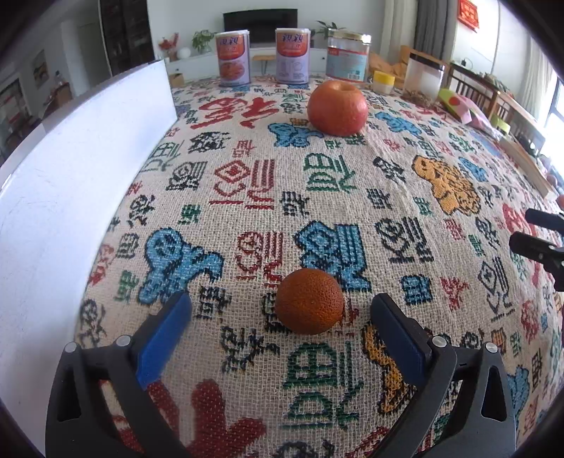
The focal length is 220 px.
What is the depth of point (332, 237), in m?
0.140
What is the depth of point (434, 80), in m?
0.291
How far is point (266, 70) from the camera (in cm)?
206.4
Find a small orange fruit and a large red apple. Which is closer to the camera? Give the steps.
Small orange fruit: pixel (310, 301), depth: about 8.9 cm
Large red apple: pixel (337, 107), depth: about 18.7 cm
Depths: 8.9 < 18.7
Closer: small orange fruit
